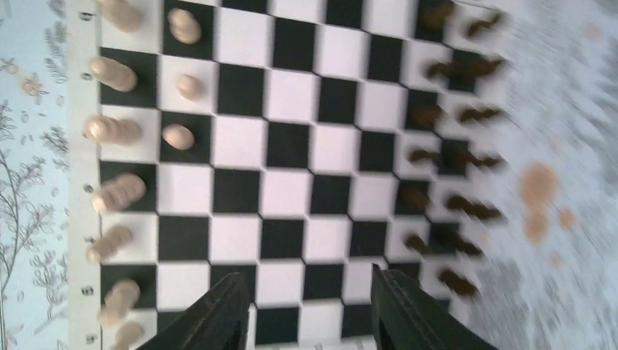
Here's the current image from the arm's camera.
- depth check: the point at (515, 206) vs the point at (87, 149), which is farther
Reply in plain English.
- Out of the point at (515, 206) and the point at (87, 149), the one further from the camera is the point at (515, 206).
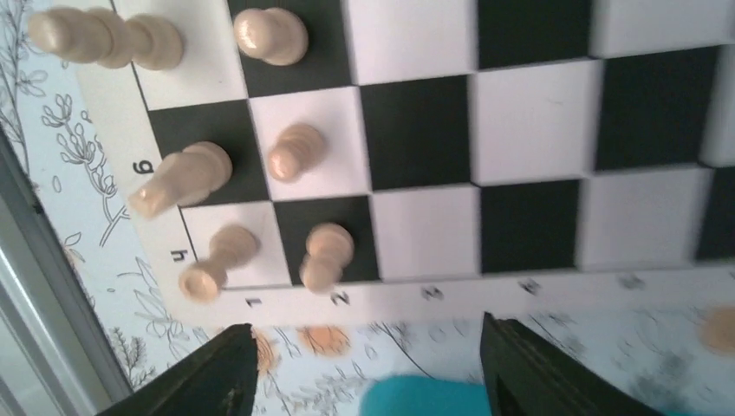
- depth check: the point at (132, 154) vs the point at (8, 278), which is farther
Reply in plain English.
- Out of the point at (132, 154) and the point at (8, 278), the one further from the camera is the point at (8, 278).
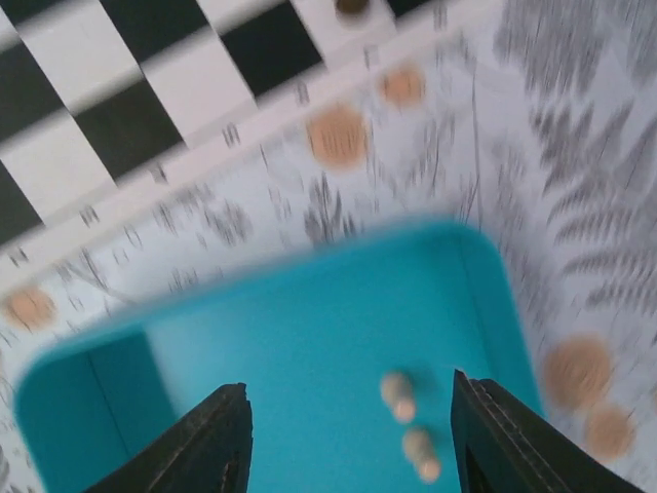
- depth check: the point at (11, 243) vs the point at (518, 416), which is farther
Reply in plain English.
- Out of the point at (11, 243) and the point at (518, 416), the one further from the camera is the point at (11, 243).
